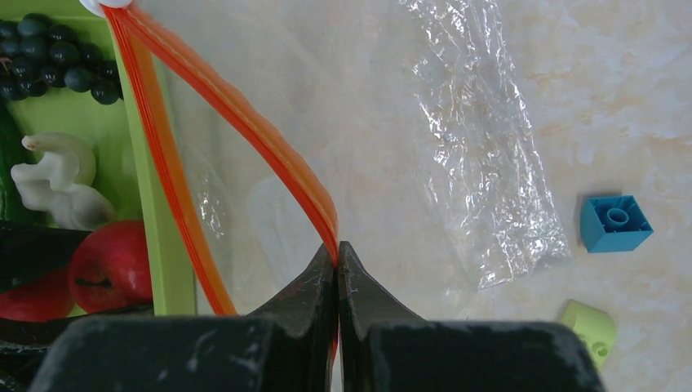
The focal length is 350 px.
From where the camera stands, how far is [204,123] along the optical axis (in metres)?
0.295

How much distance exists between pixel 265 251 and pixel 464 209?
0.557ft

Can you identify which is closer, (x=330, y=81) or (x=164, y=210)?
(x=164, y=210)

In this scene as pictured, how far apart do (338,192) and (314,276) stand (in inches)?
7.50

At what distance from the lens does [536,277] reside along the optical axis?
0.282 m

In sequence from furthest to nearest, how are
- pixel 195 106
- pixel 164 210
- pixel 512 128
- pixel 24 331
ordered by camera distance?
1. pixel 195 106
2. pixel 512 128
3. pixel 164 210
4. pixel 24 331

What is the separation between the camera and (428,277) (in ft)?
0.957

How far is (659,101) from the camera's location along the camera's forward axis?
0.256 meters

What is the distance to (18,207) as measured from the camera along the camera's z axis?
29.5cm

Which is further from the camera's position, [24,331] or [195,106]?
[195,106]

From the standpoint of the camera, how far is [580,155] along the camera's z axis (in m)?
0.267

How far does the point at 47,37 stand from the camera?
0.850 ft

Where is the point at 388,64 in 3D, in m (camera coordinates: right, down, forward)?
(0.033, -0.104, 0.273)

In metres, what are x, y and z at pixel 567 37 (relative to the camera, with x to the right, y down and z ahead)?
(0.163, -0.119, 0.257)

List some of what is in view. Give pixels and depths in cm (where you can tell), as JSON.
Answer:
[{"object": "orange-red zipper", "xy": [237, 110]}, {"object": "blue block", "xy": [616, 222], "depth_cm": 24.9}]

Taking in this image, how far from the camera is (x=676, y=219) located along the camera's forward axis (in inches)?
10.45

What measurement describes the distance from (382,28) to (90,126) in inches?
10.27

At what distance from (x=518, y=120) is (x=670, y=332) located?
0.682 feet
